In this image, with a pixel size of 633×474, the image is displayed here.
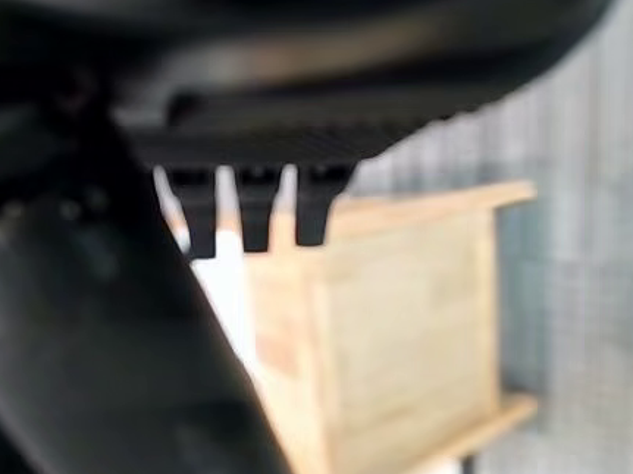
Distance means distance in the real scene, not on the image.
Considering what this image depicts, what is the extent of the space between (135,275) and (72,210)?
1.4cm

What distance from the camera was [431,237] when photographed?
0.603 m

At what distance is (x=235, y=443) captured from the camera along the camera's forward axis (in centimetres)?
8.5

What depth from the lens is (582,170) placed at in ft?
2.348

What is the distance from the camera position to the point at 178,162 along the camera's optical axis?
0.280 feet

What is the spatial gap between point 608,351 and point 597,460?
19.5 centimetres

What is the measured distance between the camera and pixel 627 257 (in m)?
0.690

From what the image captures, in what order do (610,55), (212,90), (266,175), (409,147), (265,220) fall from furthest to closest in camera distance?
1. (409,147)
2. (610,55)
3. (265,220)
4. (266,175)
5. (212,90)

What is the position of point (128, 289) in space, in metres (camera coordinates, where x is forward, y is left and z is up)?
(0.069, 0.031, -0.009)

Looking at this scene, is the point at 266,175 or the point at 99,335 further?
the point at 266,175

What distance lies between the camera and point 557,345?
78.9cm

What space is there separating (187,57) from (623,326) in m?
0.814

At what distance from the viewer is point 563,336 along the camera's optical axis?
0.778 m

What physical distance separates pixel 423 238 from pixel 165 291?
21.54 inches

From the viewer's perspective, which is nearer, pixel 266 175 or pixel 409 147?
pixel 266 175

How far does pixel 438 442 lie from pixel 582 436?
31.9 centimetres

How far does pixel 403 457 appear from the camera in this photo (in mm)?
586

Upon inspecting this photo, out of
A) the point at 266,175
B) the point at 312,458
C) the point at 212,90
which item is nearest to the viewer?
the point at 212,90

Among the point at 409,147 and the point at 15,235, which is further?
the point at 409,147

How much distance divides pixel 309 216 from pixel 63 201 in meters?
0.111

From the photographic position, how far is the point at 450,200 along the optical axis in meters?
0.622

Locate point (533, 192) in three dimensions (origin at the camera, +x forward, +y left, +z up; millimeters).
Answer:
(776, -344, 69)

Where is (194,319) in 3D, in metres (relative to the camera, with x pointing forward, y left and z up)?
(0.078, 0.022, -0.015)
